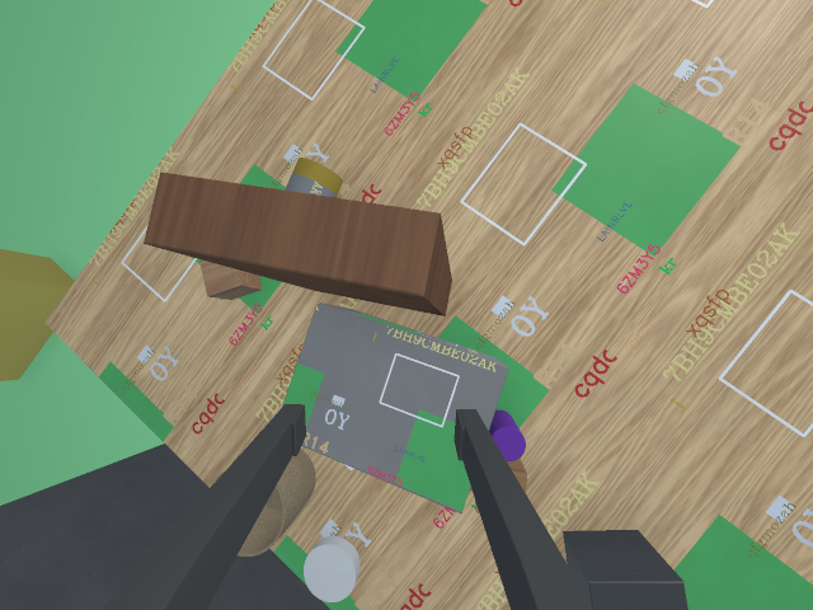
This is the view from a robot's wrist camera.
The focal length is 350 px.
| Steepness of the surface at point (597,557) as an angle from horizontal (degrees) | 90 |
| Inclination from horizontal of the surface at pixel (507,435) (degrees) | 1 |
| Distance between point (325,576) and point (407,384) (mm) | 204 |
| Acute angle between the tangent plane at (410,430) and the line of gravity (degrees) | 90 |
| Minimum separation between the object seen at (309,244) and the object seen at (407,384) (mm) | 10 |
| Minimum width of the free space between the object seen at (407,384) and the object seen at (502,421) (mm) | 8 |
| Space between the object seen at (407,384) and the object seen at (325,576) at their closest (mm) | 100 |
